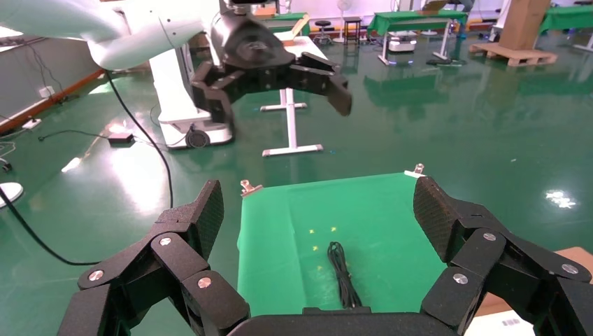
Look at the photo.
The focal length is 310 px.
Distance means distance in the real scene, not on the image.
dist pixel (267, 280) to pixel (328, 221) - 0.213 metres
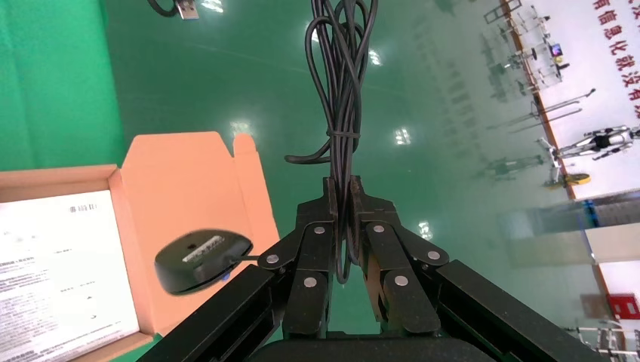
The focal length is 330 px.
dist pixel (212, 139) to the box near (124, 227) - 0.194 metres
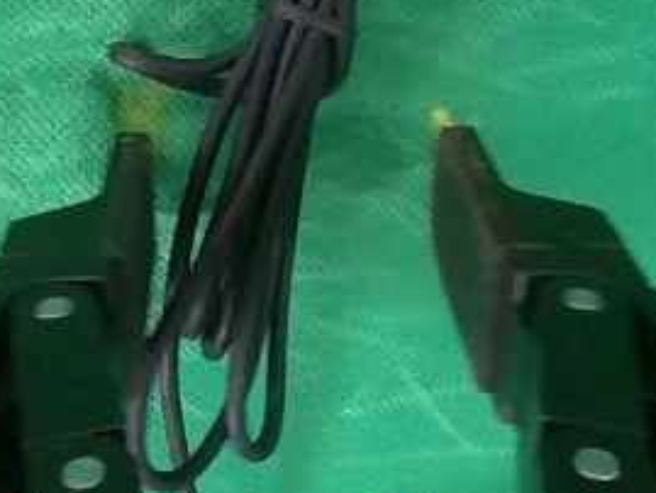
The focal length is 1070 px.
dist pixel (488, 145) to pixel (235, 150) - 0.038 metres
